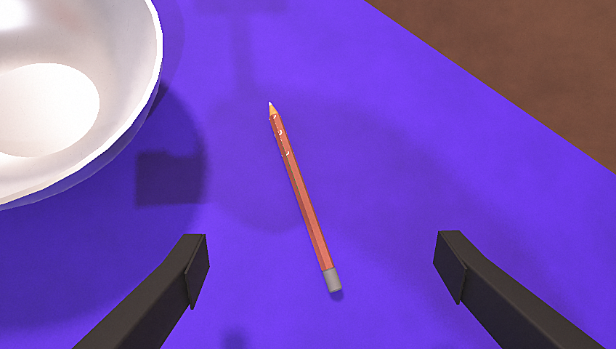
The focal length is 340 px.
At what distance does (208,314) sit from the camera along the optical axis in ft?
0.651

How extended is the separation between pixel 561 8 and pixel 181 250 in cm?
55.0

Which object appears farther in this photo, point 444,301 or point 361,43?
point 361,43

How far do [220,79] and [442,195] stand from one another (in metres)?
0.189

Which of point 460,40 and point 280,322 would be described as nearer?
point 280,322

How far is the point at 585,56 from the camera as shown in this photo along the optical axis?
1.536ft

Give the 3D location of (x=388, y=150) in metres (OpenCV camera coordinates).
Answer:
(0.062, -0.019, 0.260)

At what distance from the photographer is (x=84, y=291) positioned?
0.192 m

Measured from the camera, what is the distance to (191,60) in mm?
259

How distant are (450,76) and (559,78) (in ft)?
1.102

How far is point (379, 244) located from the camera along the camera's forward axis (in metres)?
0.232

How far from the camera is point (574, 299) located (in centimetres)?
24.1

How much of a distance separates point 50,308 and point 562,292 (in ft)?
1.076

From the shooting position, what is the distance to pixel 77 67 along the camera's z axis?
23.7 centimetres

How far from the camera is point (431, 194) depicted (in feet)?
0.829

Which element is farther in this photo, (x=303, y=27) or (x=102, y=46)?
(x=303, y=27)

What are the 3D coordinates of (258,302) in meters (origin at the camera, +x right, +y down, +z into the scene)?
(-0.030, 0.077, 0.206)
